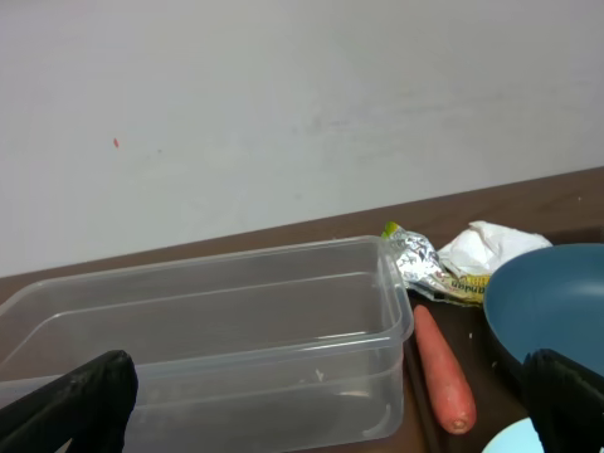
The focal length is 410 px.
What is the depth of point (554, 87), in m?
0.60
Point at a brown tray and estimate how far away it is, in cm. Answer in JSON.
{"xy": [461, 321], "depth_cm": 37.3}
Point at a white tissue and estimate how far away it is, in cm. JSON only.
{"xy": [488, 244], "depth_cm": 43.4}
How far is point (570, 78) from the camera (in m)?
0.60
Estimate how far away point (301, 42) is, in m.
0.53
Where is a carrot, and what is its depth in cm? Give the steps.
Pixel: (447, 384)
Opposite edges: (424, 374), (458, 365)
Size in the image = sqrt((458 - 424)**2 + (374 - 365)**2) = 35 px
Actual size ~ 2.5 cm
Distance = focal length * actual size / size in the image = 410 * 2.5 / 35 = 29.3 cm
